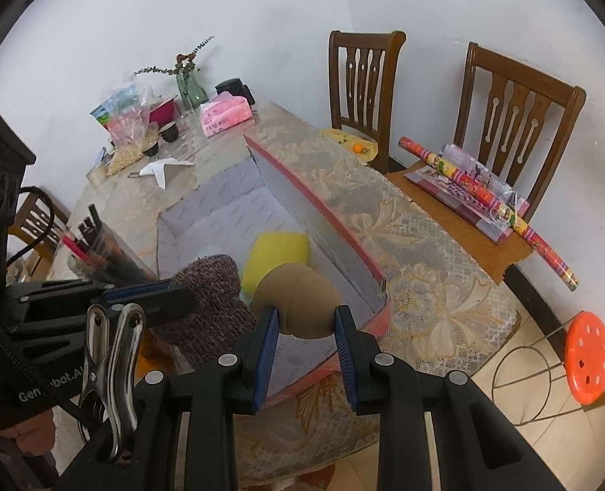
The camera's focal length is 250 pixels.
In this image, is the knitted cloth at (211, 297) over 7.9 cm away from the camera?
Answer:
yes
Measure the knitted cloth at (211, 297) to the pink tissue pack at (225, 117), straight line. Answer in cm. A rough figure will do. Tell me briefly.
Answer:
Roughly 58 cm.
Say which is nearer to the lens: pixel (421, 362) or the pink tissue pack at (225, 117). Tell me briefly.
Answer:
Pixel (421, 362), by the look of it.
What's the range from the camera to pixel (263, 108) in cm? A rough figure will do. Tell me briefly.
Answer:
I'd say 64 cm.
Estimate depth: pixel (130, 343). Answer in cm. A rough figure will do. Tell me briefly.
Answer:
Roughly 6 cm.
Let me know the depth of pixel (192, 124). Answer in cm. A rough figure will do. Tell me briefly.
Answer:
Roughly 73 cm from the viewpoint.
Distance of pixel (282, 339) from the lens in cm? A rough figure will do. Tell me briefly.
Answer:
21 cm, roughly.
